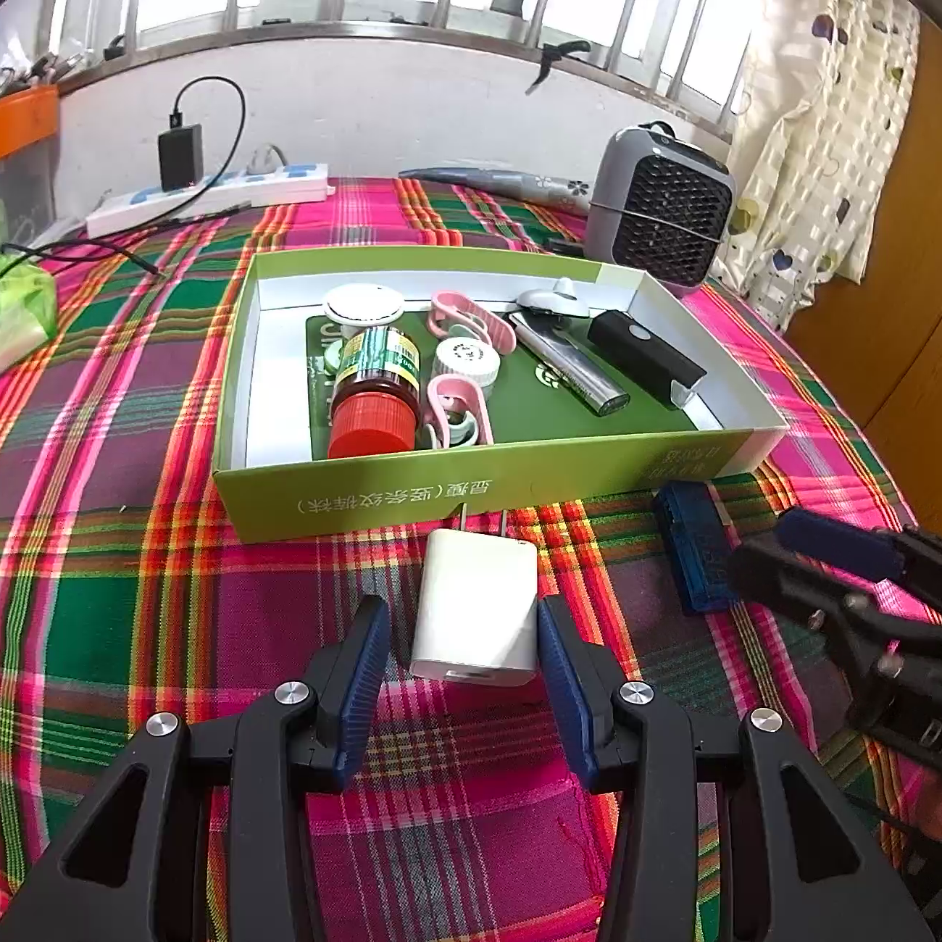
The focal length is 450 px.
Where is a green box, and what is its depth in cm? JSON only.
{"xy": [297, 498], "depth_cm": 11.8}
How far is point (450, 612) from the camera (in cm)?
11.0
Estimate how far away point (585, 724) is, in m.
0.07
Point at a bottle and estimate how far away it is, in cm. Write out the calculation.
Pixel: (377, 380)
Edges: (334, 390), (419, 395)
Span in the image = sqrt((419 - 334)**2 + (395 - 390)**2) = 85 px
True span ~ 2.8 cm
Distance from the camera = focal length * true span / span in the image = 450 * 2.8 / 85 = 14.8 cm
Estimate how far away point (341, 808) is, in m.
0.09
